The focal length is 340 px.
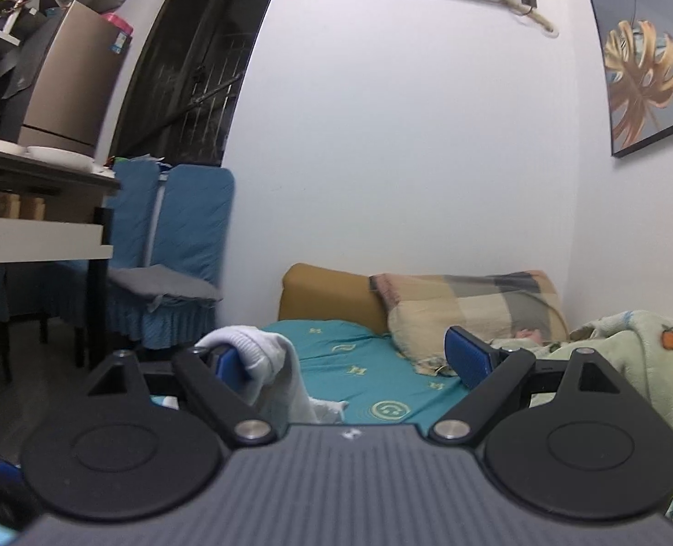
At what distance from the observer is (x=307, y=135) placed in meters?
1.324

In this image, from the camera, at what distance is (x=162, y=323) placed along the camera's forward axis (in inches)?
40.15

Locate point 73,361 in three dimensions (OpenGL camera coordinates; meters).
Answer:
(-1.150, -0.405, -1.124)

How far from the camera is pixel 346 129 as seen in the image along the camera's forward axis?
1291mm

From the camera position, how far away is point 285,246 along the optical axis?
1.360m

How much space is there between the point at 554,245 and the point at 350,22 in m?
1.332

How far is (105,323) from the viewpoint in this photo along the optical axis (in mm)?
796

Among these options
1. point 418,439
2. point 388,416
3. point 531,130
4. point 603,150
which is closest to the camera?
point 418,439

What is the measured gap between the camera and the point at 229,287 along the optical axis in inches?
56.08

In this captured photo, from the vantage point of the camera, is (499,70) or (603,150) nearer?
(603,150)

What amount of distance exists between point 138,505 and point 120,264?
1.676 metres

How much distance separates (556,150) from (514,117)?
229 millimetres

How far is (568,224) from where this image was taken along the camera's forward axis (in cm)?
115.0

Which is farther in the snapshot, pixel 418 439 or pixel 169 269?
pixel 169 269

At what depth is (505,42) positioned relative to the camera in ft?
3.758

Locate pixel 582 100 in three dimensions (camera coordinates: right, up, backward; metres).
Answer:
(1.063, 0.733, -1.047)

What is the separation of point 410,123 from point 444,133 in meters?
0.144

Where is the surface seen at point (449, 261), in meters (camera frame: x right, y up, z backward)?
(0.426, 0.040, -1.242)

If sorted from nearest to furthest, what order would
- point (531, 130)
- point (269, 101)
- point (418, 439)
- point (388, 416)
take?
point (418, 439) → point (388, 416) → point (531, 130) → point (269, 101)

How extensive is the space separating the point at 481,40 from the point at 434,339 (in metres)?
1.307

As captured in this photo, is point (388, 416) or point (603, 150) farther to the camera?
point (603, 150)

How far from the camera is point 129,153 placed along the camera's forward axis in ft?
5.270

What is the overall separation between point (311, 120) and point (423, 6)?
2.622 ft
